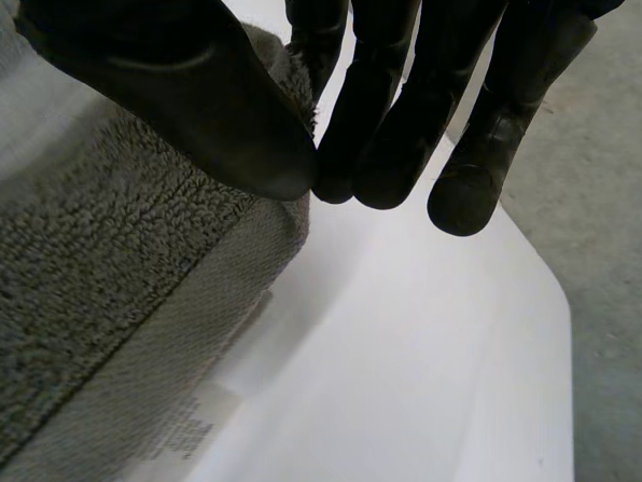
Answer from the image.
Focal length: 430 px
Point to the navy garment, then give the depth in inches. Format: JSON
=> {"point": null, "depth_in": null}
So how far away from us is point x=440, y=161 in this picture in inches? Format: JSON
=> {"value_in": 19.3}
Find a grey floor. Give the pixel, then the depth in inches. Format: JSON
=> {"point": [631, 239], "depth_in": 20.1}
